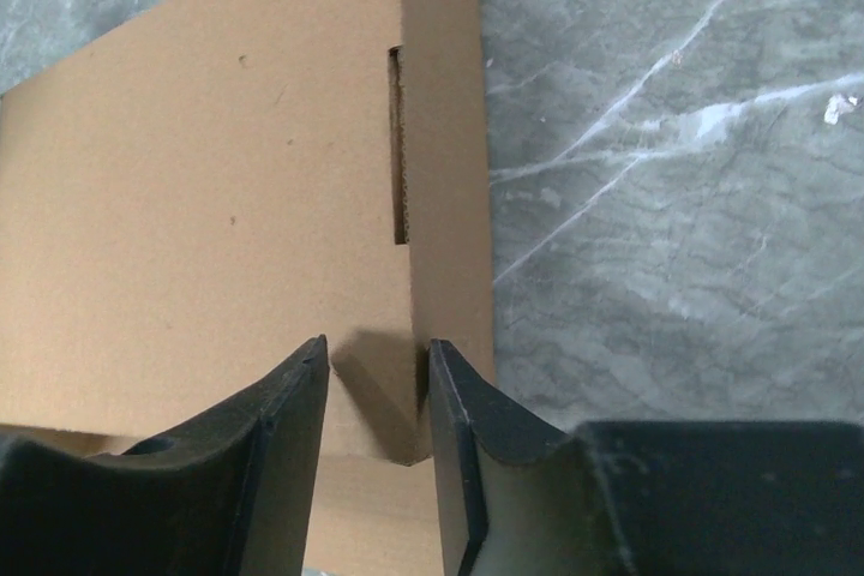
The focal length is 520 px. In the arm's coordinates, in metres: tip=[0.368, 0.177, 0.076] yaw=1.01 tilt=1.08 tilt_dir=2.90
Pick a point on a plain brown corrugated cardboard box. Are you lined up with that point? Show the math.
Plain brown corrugated cardboard box: at (241, 195)
Going straight down, the gripper lands at: (378, 350)
Gap right in the picture ≈ -0.055 m
Gap up in the picture ≈ 0.054 m
Picture right, in the arm's axes = (cos(yaw), sin(yaw)) = (cos(1.01), sin(1.01)) = (0.532, 0.847)
Picture up, in the arm's axes = (-sin(yaw), cos(yaw)) = (-0.847, 0.532)
Move = gap right × picture right + gap up × picture up = -0.055 × (0.532, 0.847) + 0.054 × (-0.847, 0.532) = (-0.075, -0.018) m
Goal = tip + move = (0.368, 0.177) + (-0.075, -0.018) = (0.293, 0.159) m
Length of the move = √((-0.075)² + (-0.018)²) = 0.077 m
Lined up (within 0.02 m)? 0.077 ≥ 0.02, so no
